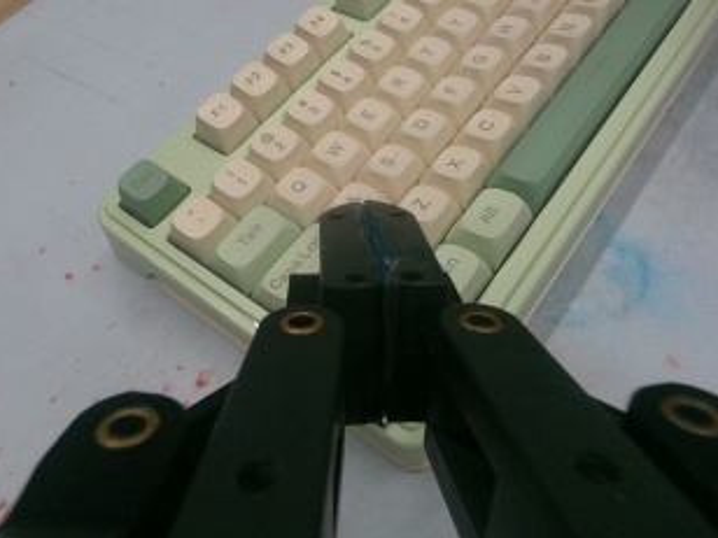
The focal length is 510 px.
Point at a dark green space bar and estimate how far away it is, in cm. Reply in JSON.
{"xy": [537, 166], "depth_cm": 15.4}
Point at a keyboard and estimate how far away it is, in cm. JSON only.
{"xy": [467, 110], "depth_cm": 17.2}
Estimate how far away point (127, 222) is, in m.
0.175
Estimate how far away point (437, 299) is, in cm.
8.9
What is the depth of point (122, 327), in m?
0.188
